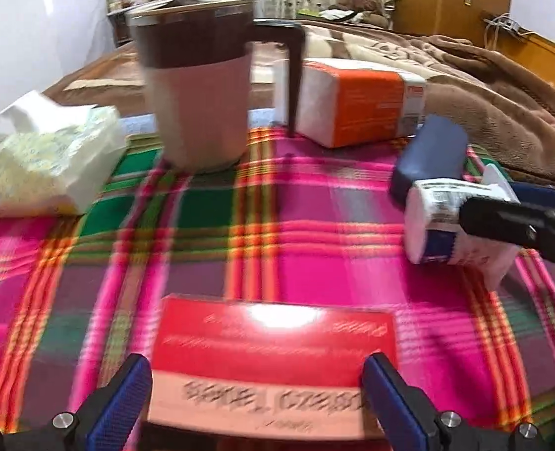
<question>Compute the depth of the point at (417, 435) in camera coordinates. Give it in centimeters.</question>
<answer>6.1 centimeters</answer>
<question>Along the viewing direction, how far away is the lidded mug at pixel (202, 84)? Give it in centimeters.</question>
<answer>17.7 centimeters</answer>
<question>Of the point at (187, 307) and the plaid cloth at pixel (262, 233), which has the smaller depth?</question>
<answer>The point at (187, 307)</answer>
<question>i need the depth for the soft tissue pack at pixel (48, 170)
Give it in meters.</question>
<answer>0.165 meters</answer>
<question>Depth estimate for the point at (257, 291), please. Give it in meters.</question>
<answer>0.155 meters</answer>
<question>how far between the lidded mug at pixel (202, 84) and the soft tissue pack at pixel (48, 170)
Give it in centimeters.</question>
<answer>11.9 centimeters</answer>
